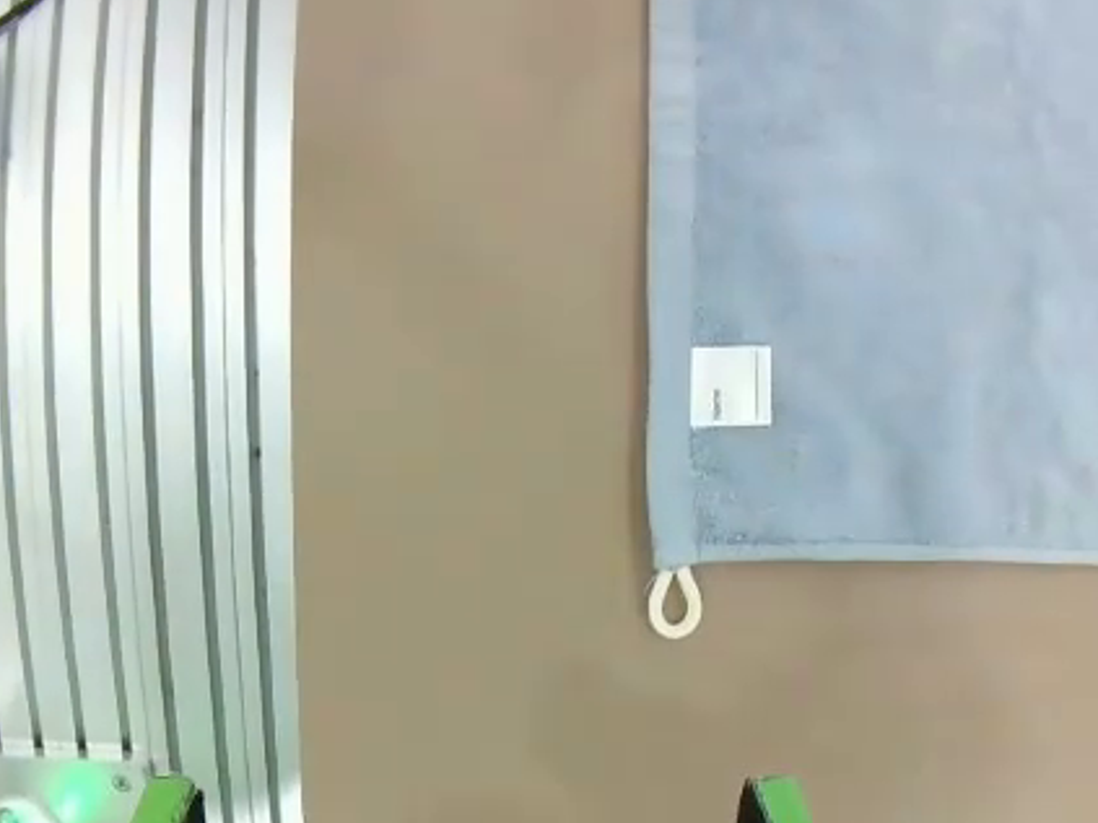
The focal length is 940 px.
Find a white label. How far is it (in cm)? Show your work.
Location: (730, 372)
Edge pixels: (732, 346), (732, 427)
Apparent size = 427 - 346 = 81 px
True size ~ 3.2 cm
Distance = focal length * true size / apparent size = 940 * 3.2 / 81 = 37.1 cm
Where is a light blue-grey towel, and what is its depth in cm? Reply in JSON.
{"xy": [953, 138], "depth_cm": 33.4}
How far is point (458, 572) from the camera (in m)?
0.373
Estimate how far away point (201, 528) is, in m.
0.512
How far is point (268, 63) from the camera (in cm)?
46.2
